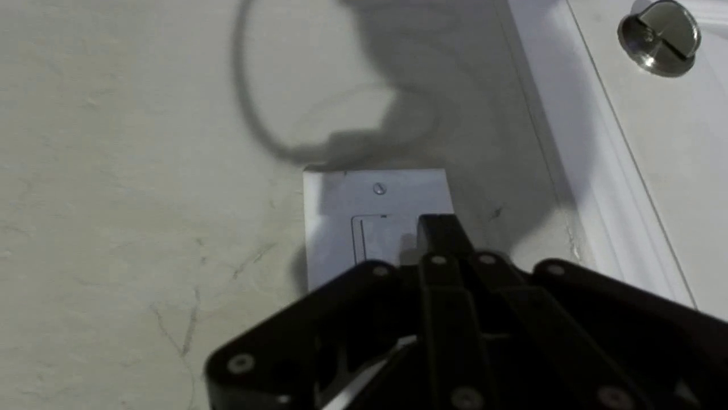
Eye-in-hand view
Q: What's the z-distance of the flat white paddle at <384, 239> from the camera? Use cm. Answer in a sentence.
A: The depth of the flat white paddle at <384, 239> is 21.0 cm.
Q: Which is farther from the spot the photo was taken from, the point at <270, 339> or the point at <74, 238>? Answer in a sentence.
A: Between the point at <270, 339> and the point at <74, 238>, the object deeper in the scene is the point at <74, 238>.
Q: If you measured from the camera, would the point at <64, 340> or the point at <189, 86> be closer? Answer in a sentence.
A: Out of the point at <64, 340> and the point at <189, 86>, closest to the camera is the point at <64, 340>.
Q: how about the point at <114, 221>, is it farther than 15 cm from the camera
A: yes
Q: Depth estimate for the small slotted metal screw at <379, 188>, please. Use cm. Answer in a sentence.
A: The small slotted metal screw at <379, 188> is at a depth of 22.2 cm.
